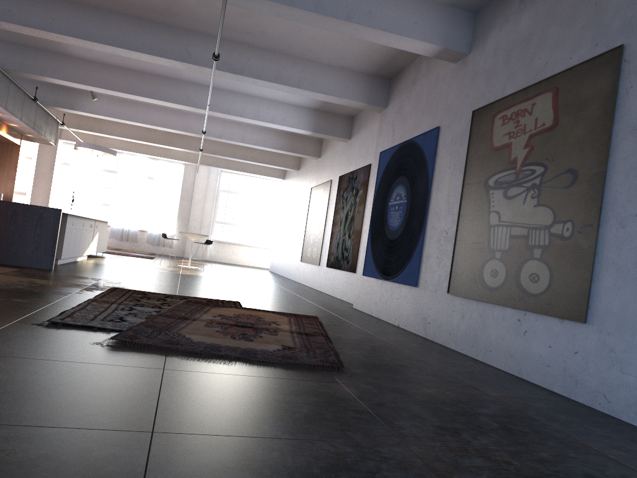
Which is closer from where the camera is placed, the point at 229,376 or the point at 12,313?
the point at 229,376

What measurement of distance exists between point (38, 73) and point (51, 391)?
32.9 ft

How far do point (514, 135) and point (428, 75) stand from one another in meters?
2.79

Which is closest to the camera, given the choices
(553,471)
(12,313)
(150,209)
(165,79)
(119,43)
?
(553,471)

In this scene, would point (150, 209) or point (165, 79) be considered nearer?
point (165, 79)

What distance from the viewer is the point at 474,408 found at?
11.2 feet

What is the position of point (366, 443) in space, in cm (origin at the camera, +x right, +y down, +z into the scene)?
(11, 85, 245)

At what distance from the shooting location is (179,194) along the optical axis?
73.3 ft

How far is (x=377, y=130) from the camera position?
10.5 m

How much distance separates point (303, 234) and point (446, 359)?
35.7ft

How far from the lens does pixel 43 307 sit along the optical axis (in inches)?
192

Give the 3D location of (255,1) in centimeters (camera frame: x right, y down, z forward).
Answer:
(-95, -274, 605)

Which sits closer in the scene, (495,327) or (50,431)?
(50,431)

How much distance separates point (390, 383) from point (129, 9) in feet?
23.1

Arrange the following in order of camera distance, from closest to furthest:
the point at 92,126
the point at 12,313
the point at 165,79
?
the point at 12,313 → the point at 165,79 → the point at 92,126

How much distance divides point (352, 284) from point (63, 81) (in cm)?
686

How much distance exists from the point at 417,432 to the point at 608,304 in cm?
203

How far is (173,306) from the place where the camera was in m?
6.02

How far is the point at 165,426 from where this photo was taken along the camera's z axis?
2302 mm

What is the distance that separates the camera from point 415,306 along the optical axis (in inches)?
280

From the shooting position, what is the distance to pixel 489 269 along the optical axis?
5.50 metres

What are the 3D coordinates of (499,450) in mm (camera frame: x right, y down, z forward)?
(751, 949, 2617)

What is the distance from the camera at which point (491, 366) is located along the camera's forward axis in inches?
205
